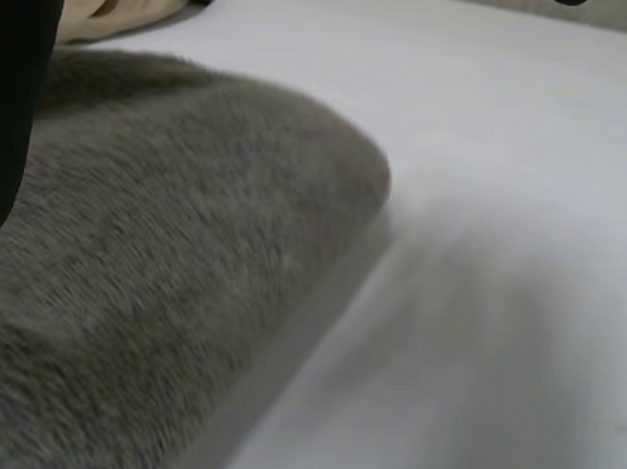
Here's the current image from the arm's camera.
In camera coordinates, the surface at 500,436 has a depth of 7.0 in.
In the comparison between the surface at 377,288 and the surface at 411,195, the closer to the camera is the surface at 377,288.
From where the picture was taken, the surface at 518,225 is about 10.6 in away.
The 3D distance between the surface at 518,225 and the surface at 377,288 comes to 3.3 in.
Looking through the camera, the surface at 366,375 is about 7.6 in away.
